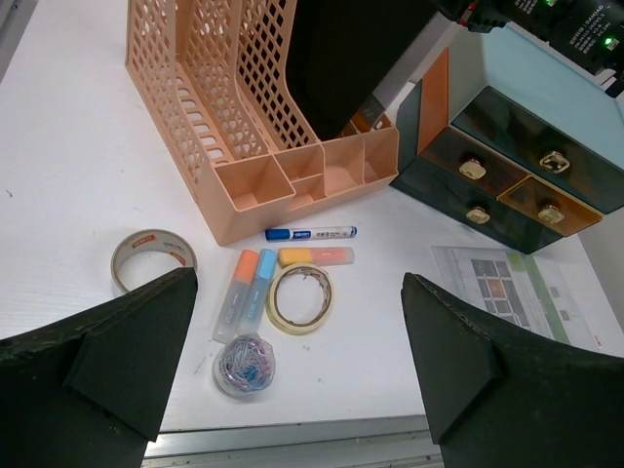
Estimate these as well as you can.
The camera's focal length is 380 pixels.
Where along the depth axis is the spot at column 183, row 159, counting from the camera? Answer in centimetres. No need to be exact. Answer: 49cm
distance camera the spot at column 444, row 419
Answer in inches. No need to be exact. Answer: 4in
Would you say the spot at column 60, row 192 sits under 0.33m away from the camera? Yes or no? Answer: No
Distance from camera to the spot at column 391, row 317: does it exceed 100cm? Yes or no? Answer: No
